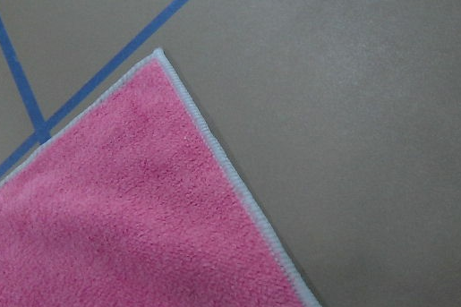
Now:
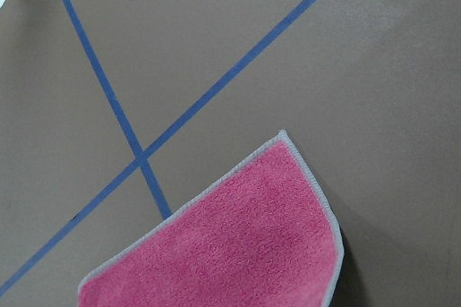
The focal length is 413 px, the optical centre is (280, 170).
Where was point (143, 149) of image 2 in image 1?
[45, 119]
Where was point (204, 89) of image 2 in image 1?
[130, 37]
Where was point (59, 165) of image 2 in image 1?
out of view
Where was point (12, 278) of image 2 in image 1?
out of view
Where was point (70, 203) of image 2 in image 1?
out of view
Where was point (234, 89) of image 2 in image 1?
[169, 34]
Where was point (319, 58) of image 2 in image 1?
out of view
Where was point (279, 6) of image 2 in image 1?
out of view
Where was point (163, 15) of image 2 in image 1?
out of view
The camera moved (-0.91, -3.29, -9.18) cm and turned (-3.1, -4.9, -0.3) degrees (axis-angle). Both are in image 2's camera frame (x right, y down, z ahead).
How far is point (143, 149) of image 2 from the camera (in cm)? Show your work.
In image 1: (45, 119)
Lens distortion: small
Without the rotation = (45, 119) rotated by (3.1, 4.9, 0.3) degrees = (88, 98)
Parallax in x = 88 - 143 = -55 px
Pixels from centre = 88 - 280 = -192 px
Depth = (focal length × move right - pixels from centre × move ahead) / parallax = (413 × (-0.91) - (-192) × (-9.18)) / (-55) = (-375.83 - 1762.56) / (-55) = -2138.39 / (-55) = 38.9 cm
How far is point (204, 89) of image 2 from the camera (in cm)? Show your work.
In image 1: (130, 37)
Lens distortion: small
Without the rotation = (130, 37) rotated by (3.1, 4.9, 0.3) degrees = (167, 15)
Parallax in y = 15 - 89 = -74 px
Pixels from centre = 15 - 170 = -155 px
Depth = (focal length × move down - pixels from centre × move ahead) / parallax = (413 × (-3.29) - (-155) × (-9.18)) / (-74) = (-1358.77 - 1422.9) / (-74) = -2781.67 / (-74) = 37.6 cm
